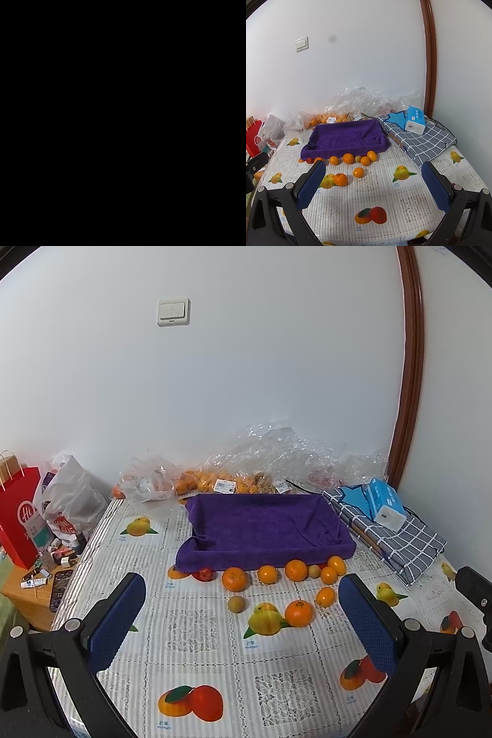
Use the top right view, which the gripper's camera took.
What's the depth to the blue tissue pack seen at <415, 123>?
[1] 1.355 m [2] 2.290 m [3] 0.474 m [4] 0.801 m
3
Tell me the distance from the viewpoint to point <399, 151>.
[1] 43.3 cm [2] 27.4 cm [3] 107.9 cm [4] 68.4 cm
1
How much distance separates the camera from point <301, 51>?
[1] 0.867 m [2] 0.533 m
2
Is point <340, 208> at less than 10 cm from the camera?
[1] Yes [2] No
2
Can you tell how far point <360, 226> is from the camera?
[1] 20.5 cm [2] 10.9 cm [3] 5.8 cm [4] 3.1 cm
1
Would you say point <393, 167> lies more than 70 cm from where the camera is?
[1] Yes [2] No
2
